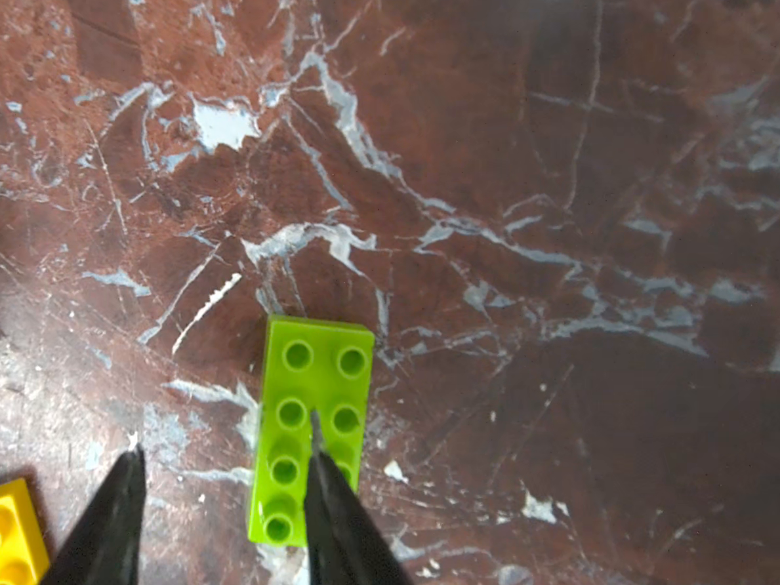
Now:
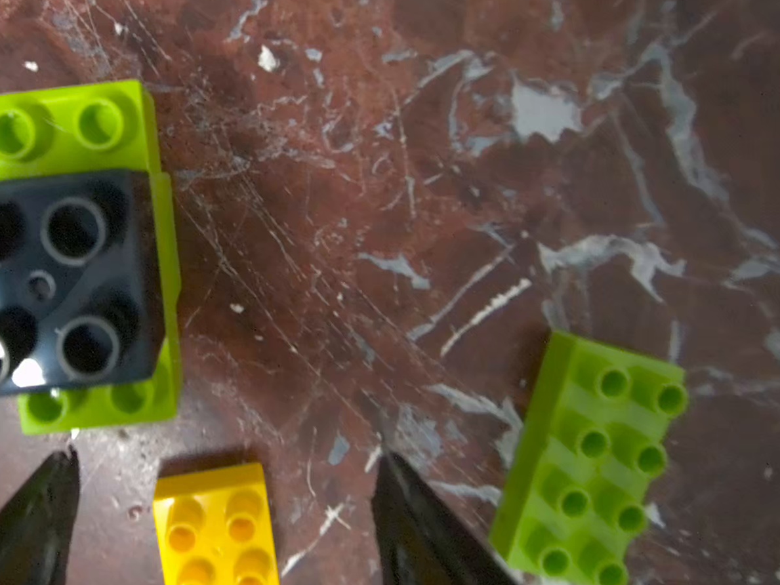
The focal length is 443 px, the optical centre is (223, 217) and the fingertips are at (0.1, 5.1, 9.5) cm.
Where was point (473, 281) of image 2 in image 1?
[189, 282]
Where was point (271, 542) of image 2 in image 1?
[35, 551]
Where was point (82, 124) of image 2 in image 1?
out of view
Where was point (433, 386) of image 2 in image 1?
[170, 383]
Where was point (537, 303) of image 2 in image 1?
[251, 293]
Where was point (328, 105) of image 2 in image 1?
[34, 148]
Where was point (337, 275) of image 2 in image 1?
[66, 295]
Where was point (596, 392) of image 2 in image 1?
[285, 366]
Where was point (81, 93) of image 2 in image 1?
out of view
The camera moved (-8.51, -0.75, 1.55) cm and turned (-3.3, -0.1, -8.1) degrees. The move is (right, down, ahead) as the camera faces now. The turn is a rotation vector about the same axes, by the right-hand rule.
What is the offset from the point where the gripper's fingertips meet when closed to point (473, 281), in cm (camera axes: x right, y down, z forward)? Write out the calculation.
Match in image 1: (189, 282)
Lens distortion: small
With the camera's turn undone = (189, 282) rotated by (3.3, 0.1, 8.1) degrees = (183, 251)
Parallax in x = 183 − 473 = -290 px
Pixels from centre = 183 − 223 = -40 px
Depth = (focal length × move right − pixels from centre × move ahead) / parallax = (443 × (-8.51) − (-40) × 1.55) / (-290) = (-3769.93 − (-62)) / (-290) = -3707.93 / (-290) = 12.8 cm
Right of the camera ≈ 7.3 cm
Down from the camera ≈ 1.7 cm
From the fingertips = (right, down, depth) − fingertips = (7.3, 1.7, 12.8) − (0.1, 5.1, 9.5) = (7.2, -3.4, 3.3) cm
Between the fingers? no
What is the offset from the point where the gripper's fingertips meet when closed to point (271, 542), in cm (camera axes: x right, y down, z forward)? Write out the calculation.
Match in image 1: (35, 551)
Lens distortion: small
With the camera's turn undone = (35, 551) rotated by (3.3, 0.1, 8.1) degrees = (1, 484)
Parallax in x = 1 − 271 = -270 px
Pixels from centre = 1 − 223 = -222 px
Depth = (focal length × move right − pixels from centre × move ahead) / parallax = (443 × (-8.51) − (-222) × 1.55) / (-270) = (-3769.93 − (-344.1)) / (-270) = -3425.83 / (-270) = 12.7 cm
Right of the camera ≈ 1.4 cm
Down from the camera ≈ 8.7 cm
From the fingertips = (right, down, depth) − fingertips = (1.4, 8.7, 12.7) − (0.1, 5.1, 9.5) = (1.3, 3.6, 3.2) cm
Between the fingers? no
